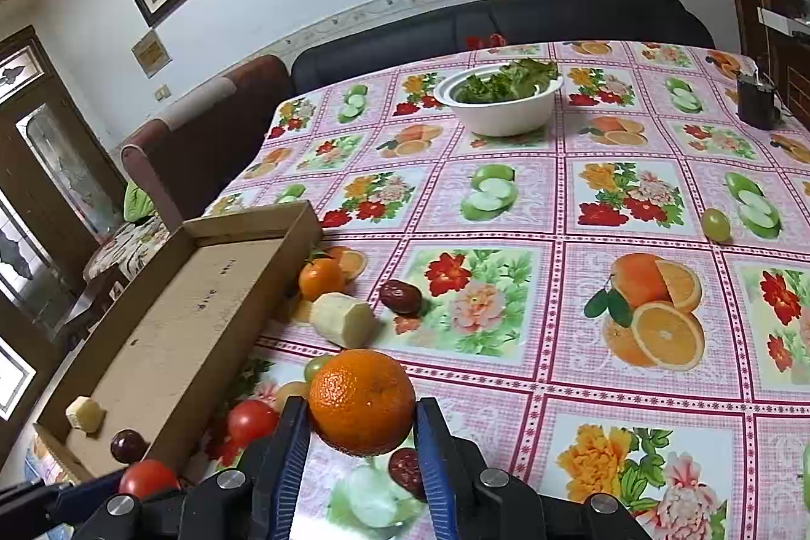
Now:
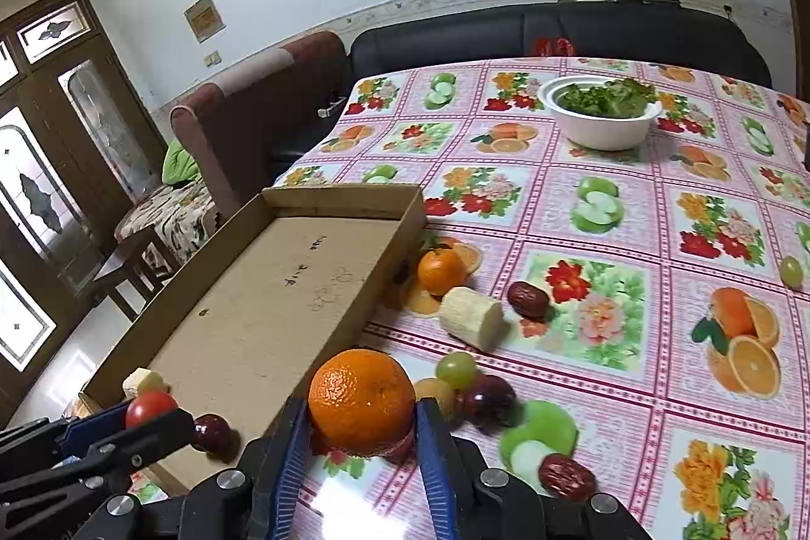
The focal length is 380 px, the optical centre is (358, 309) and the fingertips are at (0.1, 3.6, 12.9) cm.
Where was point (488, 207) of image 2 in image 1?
[381, 212]
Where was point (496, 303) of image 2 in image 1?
[361, 304]
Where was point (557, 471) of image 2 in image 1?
[403, 468]
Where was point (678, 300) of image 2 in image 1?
[571, 275]
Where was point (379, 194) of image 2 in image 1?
[274, 214]
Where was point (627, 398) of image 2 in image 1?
[501, 385]
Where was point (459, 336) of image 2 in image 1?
[333, 340]
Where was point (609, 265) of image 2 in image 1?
[494, 251]
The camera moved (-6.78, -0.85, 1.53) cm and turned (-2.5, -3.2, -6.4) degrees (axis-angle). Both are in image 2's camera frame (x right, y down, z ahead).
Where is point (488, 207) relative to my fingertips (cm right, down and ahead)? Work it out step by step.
In image 1: (381, 212)
Lens distortion: too large to triangulate
Depth ≈ 32.0 cm
Right of the camera ≈ 11.7 cm
Down from the camera ≈ -9.2 cm
From the fingertips = (right, down, depth) - fingertips = (11.7, -9.2, 32.0) - (0.1, 3.6, 12.9) = (11.6, -12.8, 19.1) cm
Would closing now pinch that exact spot? no
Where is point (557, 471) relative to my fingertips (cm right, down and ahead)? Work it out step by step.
In image 1: (403, 468)
Lens distortion: too large to triangulate
Depth ≈ 14.2 cm
Right of the camera ≈ 8.9 cm
Down from the camera ≈ 7.3 cm
From the fingertips = (right, down, depth) - fingertips = (8.9, 7.3, 14.2) - (0.1, 3.6, 12.9) = (8.8, 3.7, 1.3) cm
Would closing now pinch that exact spot? no
